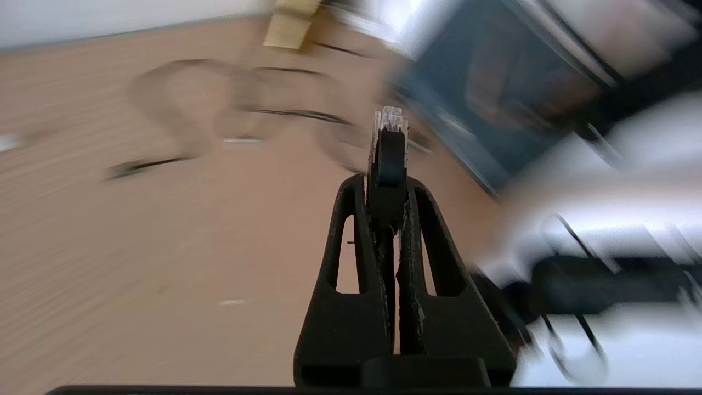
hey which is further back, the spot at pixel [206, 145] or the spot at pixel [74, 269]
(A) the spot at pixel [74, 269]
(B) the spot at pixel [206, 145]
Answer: (B) the spot at pixel [206, 145]
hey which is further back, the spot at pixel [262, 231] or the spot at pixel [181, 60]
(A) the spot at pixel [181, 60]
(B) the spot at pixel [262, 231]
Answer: (A) the spot at pixel [181, 60]
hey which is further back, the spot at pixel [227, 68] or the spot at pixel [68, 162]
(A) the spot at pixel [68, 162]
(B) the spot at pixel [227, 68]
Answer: (B) the spot at pixel [227, 68]
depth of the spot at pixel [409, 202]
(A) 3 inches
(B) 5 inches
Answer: (B) 5 inches
